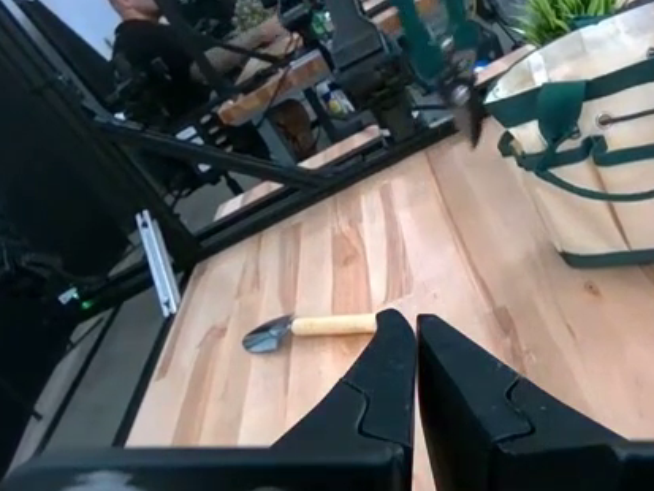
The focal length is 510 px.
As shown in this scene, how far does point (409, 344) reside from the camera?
8.8cm

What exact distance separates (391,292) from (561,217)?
0.18 m

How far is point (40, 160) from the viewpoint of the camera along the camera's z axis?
343.2 cm

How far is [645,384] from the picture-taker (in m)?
0.28

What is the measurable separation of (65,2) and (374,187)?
167.37 inches

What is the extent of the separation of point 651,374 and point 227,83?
1.76 meters

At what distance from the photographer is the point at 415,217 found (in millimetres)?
555

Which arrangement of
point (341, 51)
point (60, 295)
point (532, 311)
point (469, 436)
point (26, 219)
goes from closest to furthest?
point (469, 436) < point (532, 311) < point (341, 51) < point (60, 295) < point (26, 219)

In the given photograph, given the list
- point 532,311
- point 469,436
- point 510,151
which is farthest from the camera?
point 532,311

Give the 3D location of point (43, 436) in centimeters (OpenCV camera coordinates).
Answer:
(-129.0, 87.5, 245.7)

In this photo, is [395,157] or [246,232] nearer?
[395,157]

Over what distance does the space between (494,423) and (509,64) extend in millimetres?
787

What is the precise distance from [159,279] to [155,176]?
0.526ft

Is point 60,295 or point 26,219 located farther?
point 26,219

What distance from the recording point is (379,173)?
69.8 centimetres

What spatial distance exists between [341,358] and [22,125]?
3.62 meters

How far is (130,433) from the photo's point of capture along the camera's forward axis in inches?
20.51

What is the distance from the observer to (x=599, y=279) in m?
0.35

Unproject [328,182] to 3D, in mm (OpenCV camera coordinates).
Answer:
(4, -86, 717)

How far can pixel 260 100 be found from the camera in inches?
65.85

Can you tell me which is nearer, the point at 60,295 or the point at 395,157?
the point at 395,157

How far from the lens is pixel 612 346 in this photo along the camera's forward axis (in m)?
0.31

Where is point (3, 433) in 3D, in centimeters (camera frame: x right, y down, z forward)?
(-144.1, 84.4, 242.2)
